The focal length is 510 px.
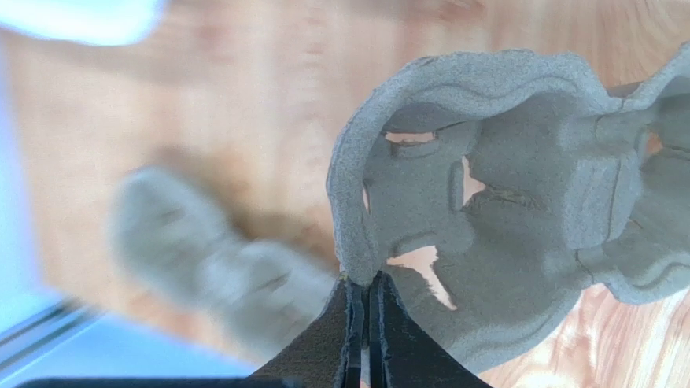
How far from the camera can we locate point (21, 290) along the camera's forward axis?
0.563m

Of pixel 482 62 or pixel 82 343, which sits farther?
pixel 82 343

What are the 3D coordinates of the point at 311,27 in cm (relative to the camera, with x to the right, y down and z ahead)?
(-2.2, -11.2, 35.4)

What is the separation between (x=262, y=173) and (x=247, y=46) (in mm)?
94

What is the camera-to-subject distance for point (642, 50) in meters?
0.276

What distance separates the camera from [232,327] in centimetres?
40.4

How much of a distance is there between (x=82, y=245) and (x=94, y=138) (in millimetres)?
122

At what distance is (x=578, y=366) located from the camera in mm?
344

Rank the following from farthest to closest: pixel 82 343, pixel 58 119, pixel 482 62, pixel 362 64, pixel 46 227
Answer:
pixel 82 343
pixel 46 227
pixel 58 119
pixel 362 64
pixel 482 62

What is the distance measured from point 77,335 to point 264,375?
23.80 inches

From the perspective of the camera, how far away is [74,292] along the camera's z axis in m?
0.557

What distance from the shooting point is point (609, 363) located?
33.4 cm

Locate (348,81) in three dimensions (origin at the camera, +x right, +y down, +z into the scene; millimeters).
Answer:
(3, -76, 354)

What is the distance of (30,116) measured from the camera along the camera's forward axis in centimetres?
49.8

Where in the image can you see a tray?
(558, 197)

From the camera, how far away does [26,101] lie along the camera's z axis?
0.492m
